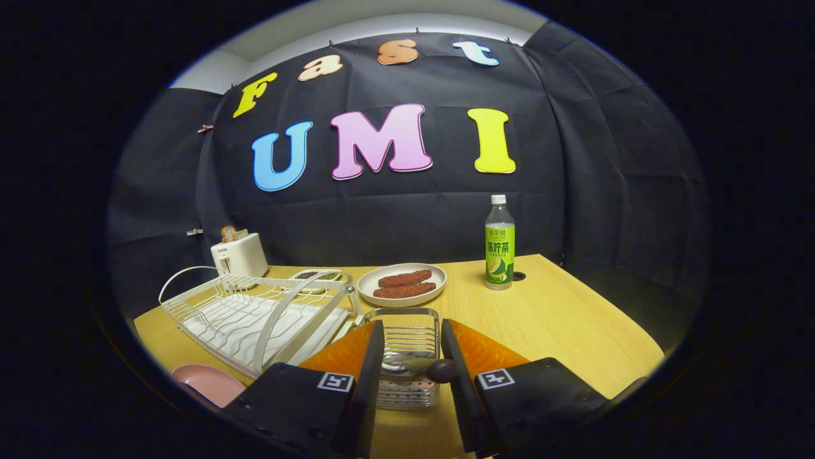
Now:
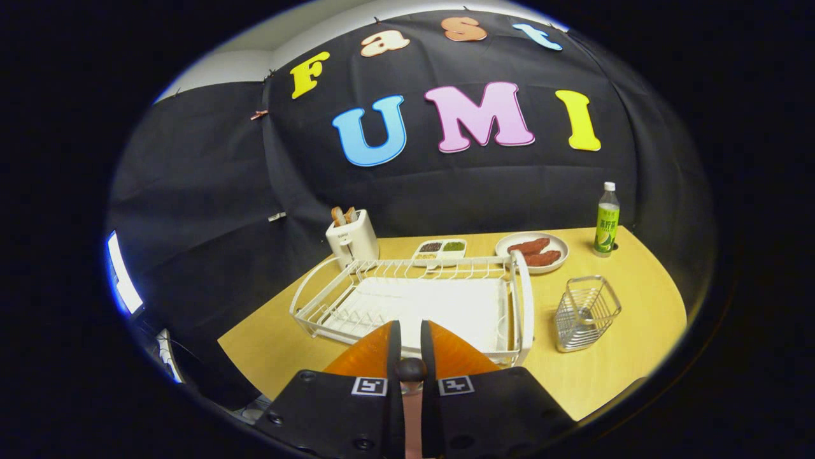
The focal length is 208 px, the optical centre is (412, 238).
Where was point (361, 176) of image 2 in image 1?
[266, 200]
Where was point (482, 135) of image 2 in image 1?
[376, 161]
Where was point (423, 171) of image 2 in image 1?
[317, 199]
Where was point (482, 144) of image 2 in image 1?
[374, 170]
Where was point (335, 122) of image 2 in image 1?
[253, 145]
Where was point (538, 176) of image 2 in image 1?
[434, 204]
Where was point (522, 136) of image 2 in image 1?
[418, 161]
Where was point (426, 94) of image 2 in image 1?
[333, 120]
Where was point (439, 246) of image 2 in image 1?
[314, 275]
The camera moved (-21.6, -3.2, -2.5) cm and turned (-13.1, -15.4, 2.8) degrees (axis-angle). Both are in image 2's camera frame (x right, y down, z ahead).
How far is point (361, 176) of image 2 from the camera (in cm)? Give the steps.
Match in image 1: (266, 200)
Lens distortion: too large to triangulate
Depth by eye ≈ 78.9 cm
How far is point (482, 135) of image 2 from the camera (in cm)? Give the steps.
Match in image 1: (376, 161)
Lens distortion: too large to triangulate
Depth by eye ≈ 60.5 cm
